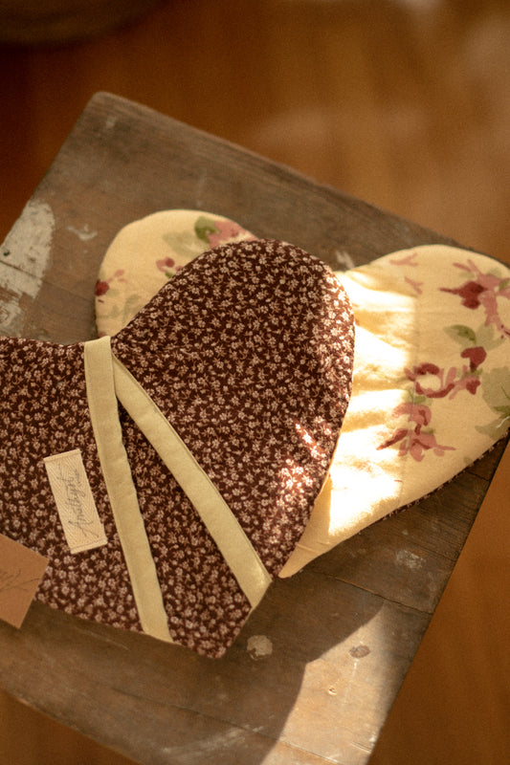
1. Tell me the distance between the camera and the cream fabric strip @ (121, 489). I need it in cm. A rough figure will do.
about 47 centimeters
2. Estimate depth: the heart shaped oven mitt @ (153, 259). I need it in cm. A rough figure will do.
about 52 centimeters
3. 30 centimeters — is pixel (205, 150) closer than that to the camera? (yes/no)
no
4. Depth of pixel (24, 401) from the viewer? I need it in cm. A rough figure will do.
about 47 centimeters
5. Range to pixel (481, 611)? I need it in cm. A rough figure will do.
about 64 centimeters
6. Check whether the distance from the camera to pixel (407, 413) exceeds 100 centimeters. (yes/no)
no
